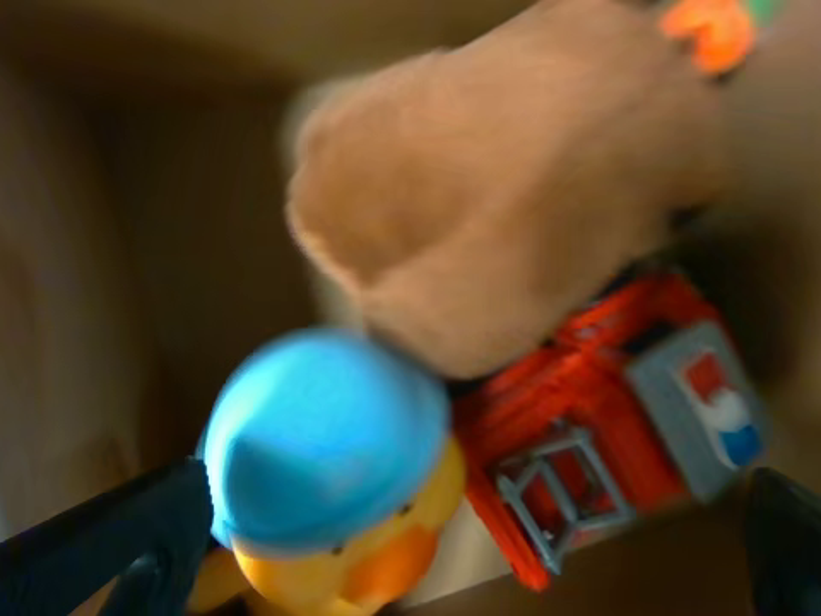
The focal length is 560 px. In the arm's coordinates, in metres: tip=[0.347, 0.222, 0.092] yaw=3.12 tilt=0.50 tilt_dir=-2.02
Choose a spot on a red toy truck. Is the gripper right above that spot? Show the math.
Red toy truck: at (611, 435)
Spot straight below the gripper: (437, 464)
Error right in the picture ≈ 0.041 m
Error up in the picture ≈ 0.006 m
Picture right, in the arm's axes = (cos(yaw), sin(yaw)) = (cos(3.12), sin(3.12)) = (-1.000, 0.022)
Picture up, in the arm's axes = (-sin(yaw), cos(yaw)) = (-0.022, -1.000)
Move = error right * picture right + error up * picture up = 0.041 * (-1.000, 0.022) + 0.006 * (-0.022, -1.000) = (-0.041, -0.005) m
New position = tip + move = (0.347, 0.222) + (-0.041, -0.005) = (0.306, 0.217) m
Distance to move = sqrt((-0.041)^2 + (-0.005)^2) = 0.041 m
Lined up (within 0.02 m)? 0.041 >= 0.02, so no
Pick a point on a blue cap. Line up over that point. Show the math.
Blue cap: at (327, 462)
Spot straight below the gripper: (437, 464)
Error right in the picture ≈ -0.023 m
Error up in the picture ≈ 0.003 m
Picture right, in the arm's axes = (cos(yaw), sin(yaw)) = (cos(3.12), sin(3.12)) = (-1.000, 0.022)
Picture up, in the arm's axes = (-sin(yaw), cos(yaw)) = (-0.022, -1.000)
Move = error right * picture right + error up * picture up = -0.023 * (-1.000, 0.022) + 0.003 * (-0.022, -1.000) = (0.023, -0.004) m
New position = tip + move = (0.347, 0.222) + (0.023, -0.004) = (0.370, 0.218) m
Distance to move = sqrt(0.023^2 + (-0.004)^2) = 0.023 m
Already lined up (within 0.02 m)? 0.023 >= 0.02, so no
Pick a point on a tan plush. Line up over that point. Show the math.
Tan plush: at (507, 204)
Spot straight below the gripper: (437, 464)
Error right in the picture ≈ 0.011 m
Error up in the picture ≈ 0.055 m
Picture right, in the arm's axes = (cos(yaw), sin(yaw)) = (cos(3.12), sin(3.12)) = (-1.000, 0.022)
Picture up, in the arm's axes = (-sin(yaw), cos(yaw)) = (-0.022, -1.000)
Move = error right * picture right + error up * picture up = 0.011 * (-1.000, 0.022) + 0.055 * (-0.022, -1.000) = (-0.012, -0.055) m
New position = tip + move = (0.347, 0.222) + (-0.012, -0.055) = (0.335, 0.167) m
Distance to move = sqrt((-0.012)^2 + (-0.055)^2) = 0.056 m
Already lined up (within 0.02 m)? 0.056 >= 0.02, so no
